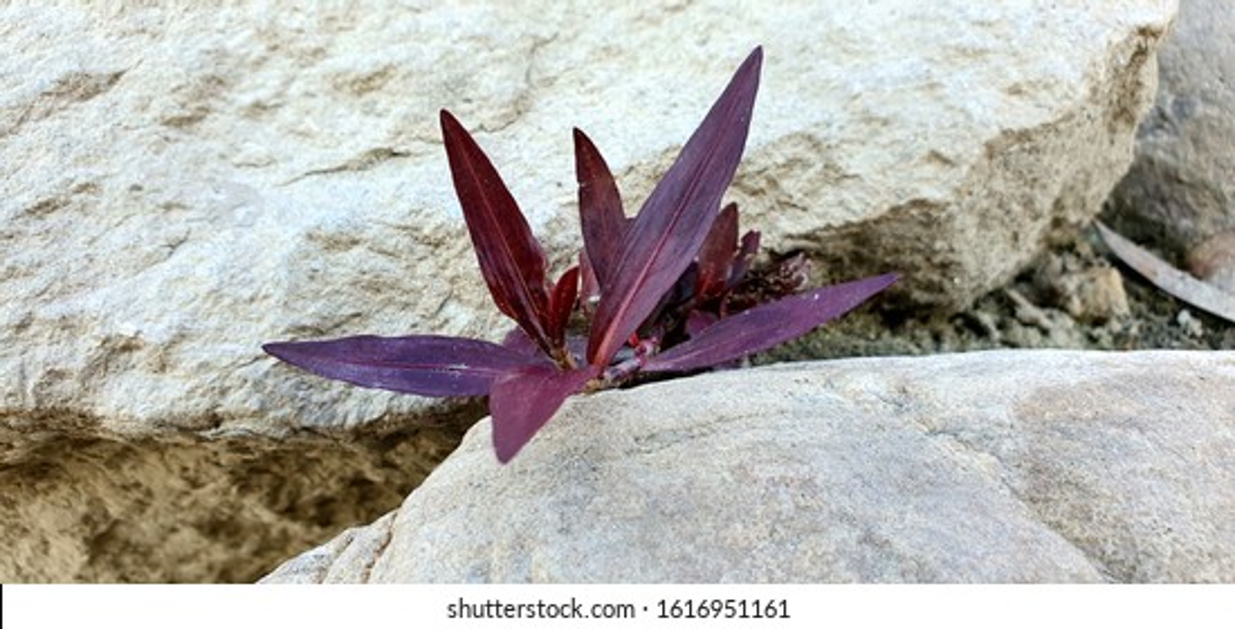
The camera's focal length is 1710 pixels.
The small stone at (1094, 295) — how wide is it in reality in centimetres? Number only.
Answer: 2.2
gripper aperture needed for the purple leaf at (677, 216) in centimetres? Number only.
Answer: 2.0
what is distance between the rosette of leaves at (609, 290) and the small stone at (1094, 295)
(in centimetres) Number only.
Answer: 25.7
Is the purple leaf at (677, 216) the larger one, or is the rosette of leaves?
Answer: rosette of leaves
